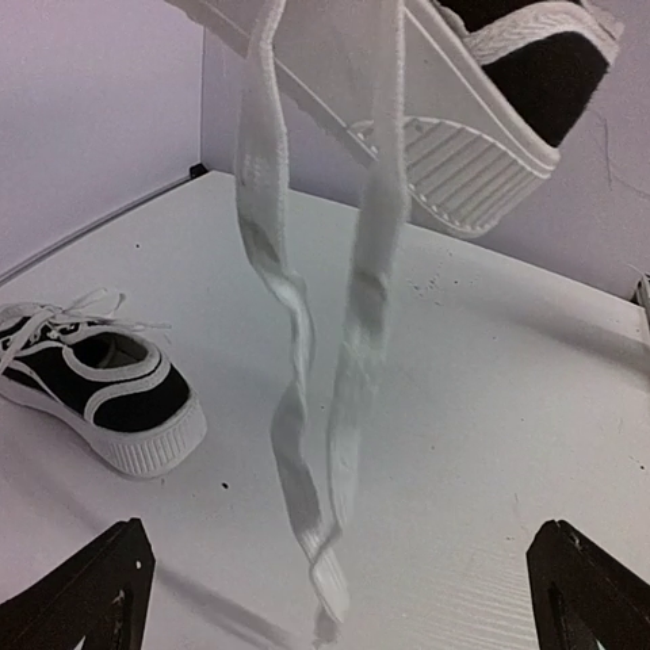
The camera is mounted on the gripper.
State the lateral offset of the shoe at x=76, y=366 with respect to the gripper tips.
=> left 16.8 cm
Tell me whether the jaws would still fall short of the shoe at x=76, y=366 once pushed 7.4 cm along their axis. Reply YES or NO.
=> YES
